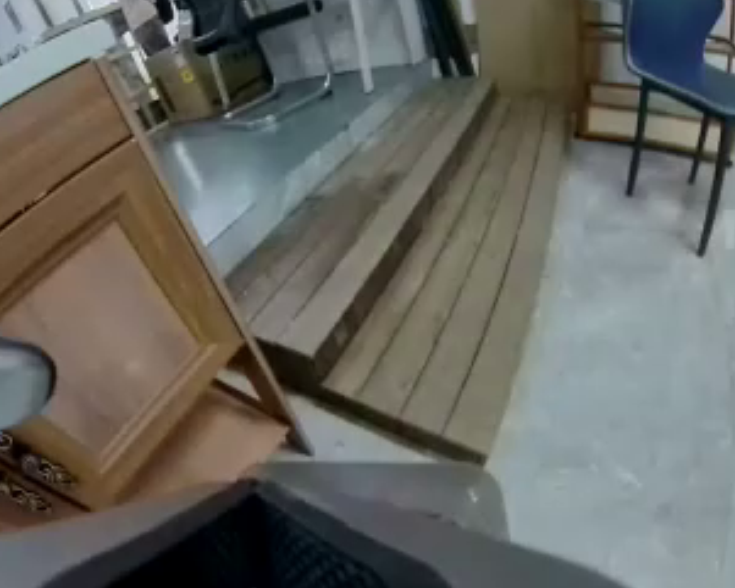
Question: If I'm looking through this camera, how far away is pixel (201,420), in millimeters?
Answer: 651 mm

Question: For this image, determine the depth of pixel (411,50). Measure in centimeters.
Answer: 174.9 cm

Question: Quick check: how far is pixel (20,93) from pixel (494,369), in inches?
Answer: 30.8 in

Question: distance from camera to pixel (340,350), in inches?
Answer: 30.0 in

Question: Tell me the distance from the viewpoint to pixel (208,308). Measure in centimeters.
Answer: 38.3 cm

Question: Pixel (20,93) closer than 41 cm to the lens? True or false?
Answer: true

